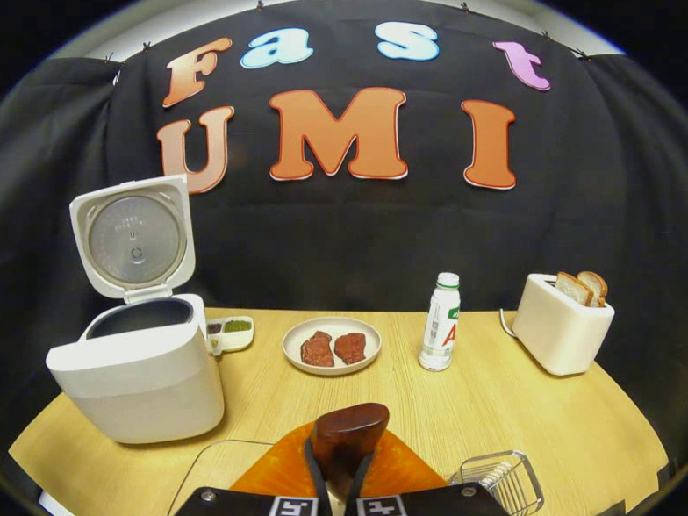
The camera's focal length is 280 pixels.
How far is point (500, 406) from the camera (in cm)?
33.4
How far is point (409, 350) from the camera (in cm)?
52.4
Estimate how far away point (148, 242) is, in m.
0.43
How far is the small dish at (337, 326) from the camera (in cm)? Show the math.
Actual size ≈ 19.3 cm
Edges: (283, 346), (380, 346)
Size in pixels = 380 − 283 = 97 px
Distance from the camera = focal length × actual size / size in pixels = 280 × 19.3 / 97 = 55.7 cm
